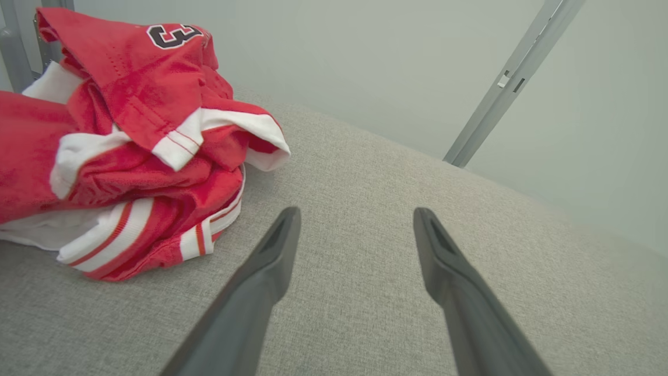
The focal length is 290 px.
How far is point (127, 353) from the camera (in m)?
0.142
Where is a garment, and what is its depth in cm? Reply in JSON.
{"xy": [115, 146], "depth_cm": 13.7}
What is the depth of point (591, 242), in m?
0.424
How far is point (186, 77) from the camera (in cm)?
15.7
